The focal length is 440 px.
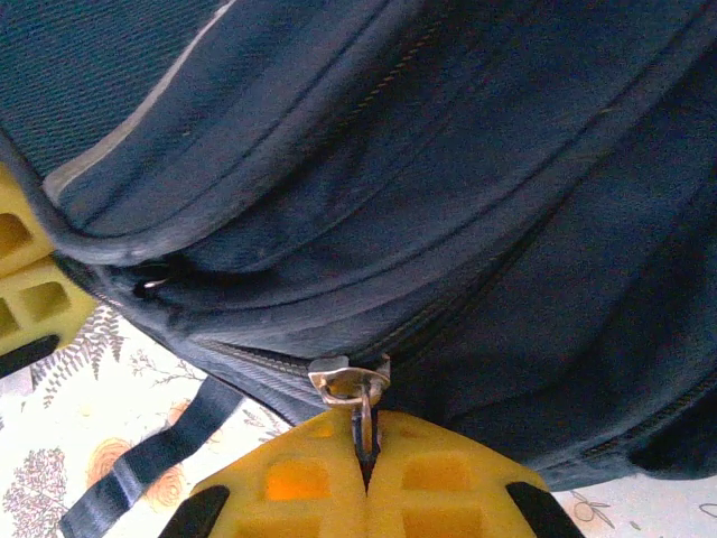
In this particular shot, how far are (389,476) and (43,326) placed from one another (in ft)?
0.377

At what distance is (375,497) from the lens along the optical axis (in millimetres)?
61

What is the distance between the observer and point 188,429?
0.231 metres

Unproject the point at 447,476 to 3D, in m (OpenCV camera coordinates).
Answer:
(0.014, 0.034, 0.071)

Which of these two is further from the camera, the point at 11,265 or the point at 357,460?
the point at 11,265

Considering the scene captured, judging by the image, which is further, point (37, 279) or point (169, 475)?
point (169, 475)

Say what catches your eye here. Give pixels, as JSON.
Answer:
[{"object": "backpack", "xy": [448, 168]}, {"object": "slider", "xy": [350, 379]}]

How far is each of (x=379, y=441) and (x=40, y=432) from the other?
11.61 inches

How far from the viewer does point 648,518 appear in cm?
15.9

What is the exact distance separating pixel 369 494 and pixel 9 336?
0.115m

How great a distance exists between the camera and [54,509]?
0.844ft

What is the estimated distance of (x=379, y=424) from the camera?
3.26 inches

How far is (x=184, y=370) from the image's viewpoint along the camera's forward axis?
0.245 m

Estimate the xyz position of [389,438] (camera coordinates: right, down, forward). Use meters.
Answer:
(0.005, 0.030, 0.078)

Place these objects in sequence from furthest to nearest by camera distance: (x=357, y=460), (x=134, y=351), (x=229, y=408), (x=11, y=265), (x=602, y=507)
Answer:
(x=134, y=351), (x=229, y=408), (x=602, y=507), (x=11, y=265), (x=357, y=460)

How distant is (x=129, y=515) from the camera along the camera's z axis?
0.237 meters

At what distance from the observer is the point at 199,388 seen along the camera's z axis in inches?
9.19

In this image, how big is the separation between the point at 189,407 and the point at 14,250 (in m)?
0.143
